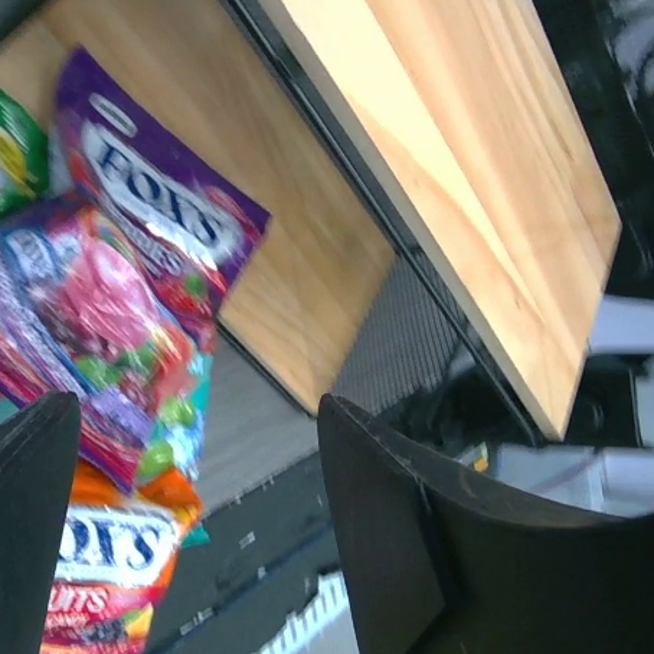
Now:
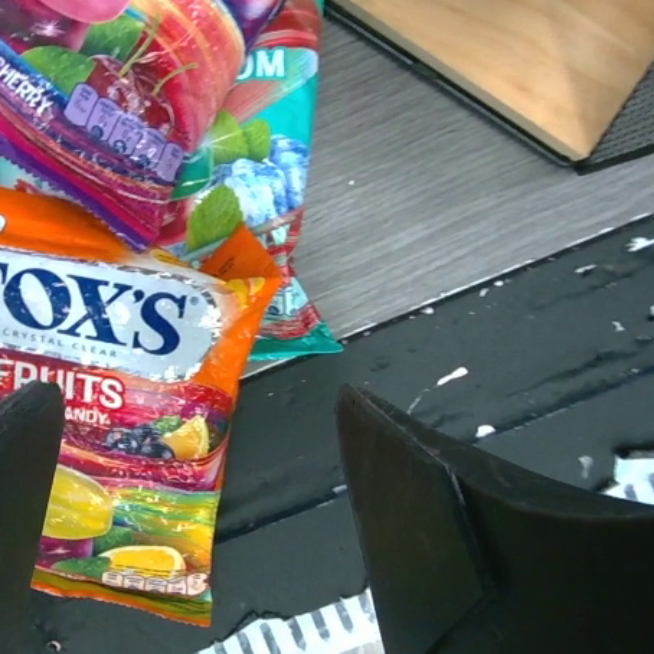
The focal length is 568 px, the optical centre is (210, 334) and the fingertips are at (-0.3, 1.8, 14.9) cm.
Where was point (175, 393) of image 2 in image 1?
[140, 594]
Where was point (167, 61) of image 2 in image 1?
[161, 373]
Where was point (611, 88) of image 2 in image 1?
[326, 377]
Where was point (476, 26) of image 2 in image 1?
[276, 337]
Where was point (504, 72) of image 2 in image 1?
[286, 364]
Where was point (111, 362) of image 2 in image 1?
[105, 578]
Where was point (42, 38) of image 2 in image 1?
[90, 353]
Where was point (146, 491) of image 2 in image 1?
out of view
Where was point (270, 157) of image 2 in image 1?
[192, 424]
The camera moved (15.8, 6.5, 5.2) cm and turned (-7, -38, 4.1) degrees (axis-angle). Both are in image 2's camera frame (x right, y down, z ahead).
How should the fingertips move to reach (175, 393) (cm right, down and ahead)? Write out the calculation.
Same point in image 1: (140, 594)
Lens distortion: small
With the camera's turn undone = (140, 594) rotated by (7, 38, -4.1) degrees = (564, 537)
Parallax in x = 564 - 175 = 389 px
Pixels from centre = 564 - 210 = 354 px
Depth = (focal length · move right - pixels from centre · move ahead) / parallax = (568 · 15.8 - 354 · 5.2) / 389 = (8974.4 - 1840.8) / 389 = 7133.6 / 389 = 18.3 cm
Right of the camera = (x - centre x) · depth / focal length = (175 - 210) · 18.3 / 568 = -1.1 cm
Down from the camera = (y - centre y) · depth / focal length = (393 - 334) · 18.3 / 568 = 1.9 cm
From the fingertips = (right, down, depth) - fingertips = (-1.1, 1.9, 18.3) - (-0.3, 1.8, 14.9) = (-0.8, 0.1, 3.4) cm
Between the fingers? no
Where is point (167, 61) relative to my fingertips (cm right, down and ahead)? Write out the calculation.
Same point in image 1: (161, 373)
Lens distortion: small
With the camera's turn undone = (161, 373) rotated by (7, 38, -4.1) degrees = (581, 290)
Parallax in x = 581 - 167 = 414 px
Pixels from centre = 581 - 210 = 371 px
Depth = (focal length · move right - pixels from centre · move ahead) / parallax = (568 · 15.8 - 371 · 5.2) / 414 = (8974.4 - 1929.2) / 414 = 7045.2 / 414 = 17.0 cm
Right of the camera = (x - centre x) · depth / focal length = (167 - 210) · 17.0 / 568 = -1.3 cm
Down from the camera = (y - centre y) · depth / focal length = (61 - 334) · 17.0 / 568 = -8.2 cm
From the fingertips = (right, down, depth) - fingertips = (-1.3, -8.2, 17.0) - (-0.3, 1.8, 14.9) = (-1.0, -10.0, 2.1) cm
Between the fingers? no
